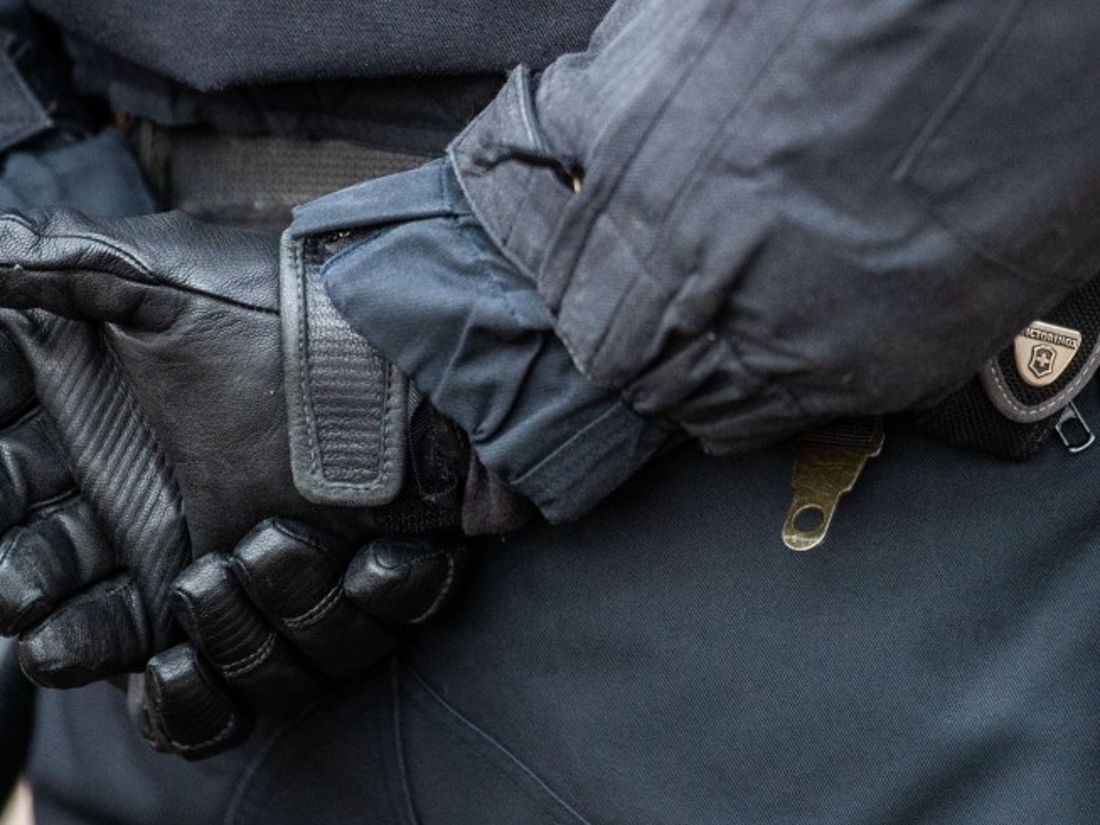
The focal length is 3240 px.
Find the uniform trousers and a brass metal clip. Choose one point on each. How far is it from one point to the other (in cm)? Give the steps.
Uniform trousers: at (765, 756), depth ≈ 92.5 cm
Brass metal clip: at (827, 475), depth ≈ 91.7 cm
Gap across the image ≈ 8.3 cm
Depth gap = 92.5 − 91.7 = 0.8 cm
Distance = √(gap across the image² + depth gap²) = √(8.3² + 0.8²) = 8.3 cm
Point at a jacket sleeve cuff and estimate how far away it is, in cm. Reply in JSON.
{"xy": [477, 340], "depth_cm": 88.6}
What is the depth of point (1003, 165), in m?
0.821
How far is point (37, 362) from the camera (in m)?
0.934
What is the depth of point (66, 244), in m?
0.898
